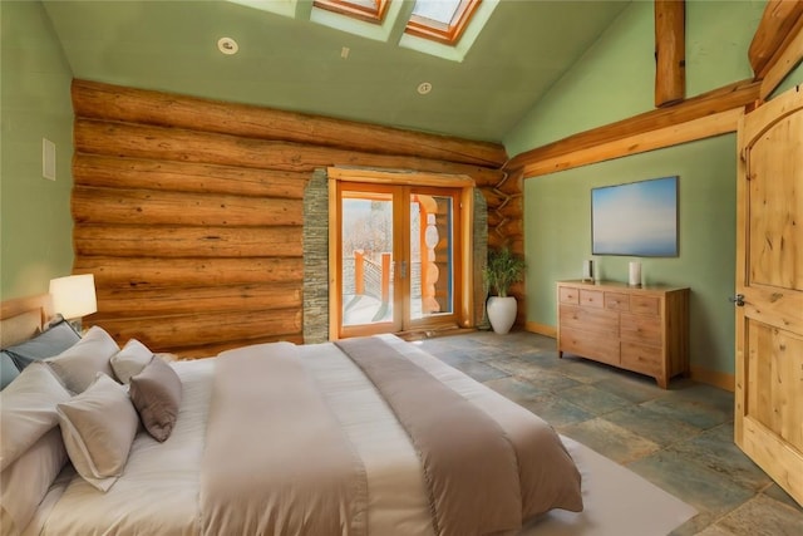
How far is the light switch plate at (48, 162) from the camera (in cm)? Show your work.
Edge pixels: (48, 139), (48, 179)
Physical size ~ 32.9 cm
Size in pixels = 179 - 139 = 40 px
Focal length ~ 370 px
Distance from the camera = focal length * physical size / size in pixels = 370 * 32.9 / 40 = 304.3 cm
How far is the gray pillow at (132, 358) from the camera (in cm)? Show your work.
Edge pixels: (115, 376), (146, 346)
Physical size ~ 24.9 cm
Size in pixels = sqrt((146 - 115)**2 + (376 - 346)**2) = 43 px
Distance from the camera = focal length * physical size / size in pixels = 370 * 24.9 / 43 = 214.3 cm
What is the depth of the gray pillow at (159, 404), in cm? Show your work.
Edge pixels: (140, 370), (170, 435)
Physical size ~ 32.8 cm
Size in pixels = sqrt((170 - 140)**2 + (435 - 370)**2) = 72 px
Distance from the camera = focal length * physical size / size in pixels = 370 * 32.8 / 72 = 168.6 cm
